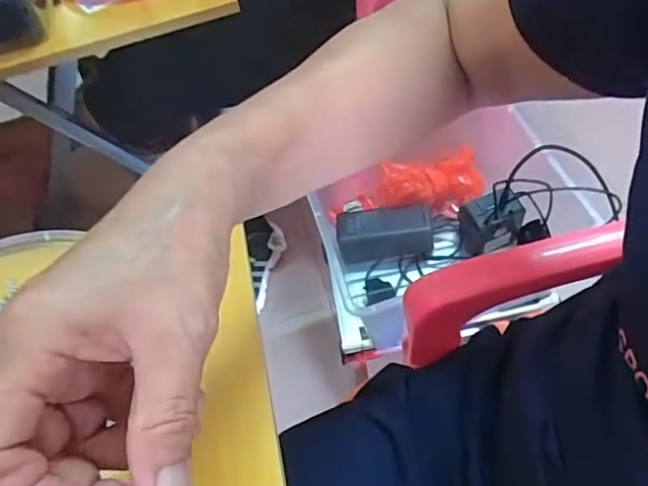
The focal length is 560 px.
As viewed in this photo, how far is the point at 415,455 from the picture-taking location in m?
0.403

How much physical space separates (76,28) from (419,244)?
0.528 metres

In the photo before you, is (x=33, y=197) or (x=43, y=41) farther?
(x=33, y=197)

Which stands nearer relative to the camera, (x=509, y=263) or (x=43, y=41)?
(x=509, y=263)

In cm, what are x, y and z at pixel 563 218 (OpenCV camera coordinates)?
(28.8, -2.9, 64.6)

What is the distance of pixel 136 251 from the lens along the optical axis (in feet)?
0.692

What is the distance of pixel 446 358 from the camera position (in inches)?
18.07

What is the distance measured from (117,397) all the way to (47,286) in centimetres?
7.2

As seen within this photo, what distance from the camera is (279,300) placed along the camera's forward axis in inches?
38.27

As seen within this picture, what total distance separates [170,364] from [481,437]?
26.3 centimetres

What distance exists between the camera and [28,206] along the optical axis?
1.161 m

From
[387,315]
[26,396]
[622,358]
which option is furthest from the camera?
[387,315]

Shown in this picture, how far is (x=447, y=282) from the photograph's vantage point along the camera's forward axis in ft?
1.368

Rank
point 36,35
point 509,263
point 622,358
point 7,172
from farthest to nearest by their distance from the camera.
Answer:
point 7,172, point 36,35, point 509,263, point 622,358

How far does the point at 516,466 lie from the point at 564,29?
26.7cm

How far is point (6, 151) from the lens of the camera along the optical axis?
1.084 meters

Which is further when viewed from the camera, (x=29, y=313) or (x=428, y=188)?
(x=428, y=188)

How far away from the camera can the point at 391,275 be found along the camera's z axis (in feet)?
2.469

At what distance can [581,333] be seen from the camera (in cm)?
30.1

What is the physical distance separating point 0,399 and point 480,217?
591 mm

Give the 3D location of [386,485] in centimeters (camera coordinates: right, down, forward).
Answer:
(4.5, 17.0, 39.5)

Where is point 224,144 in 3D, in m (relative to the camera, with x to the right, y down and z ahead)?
(-0.042, -0.042, 0.246)

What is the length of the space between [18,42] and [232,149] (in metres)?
0.583
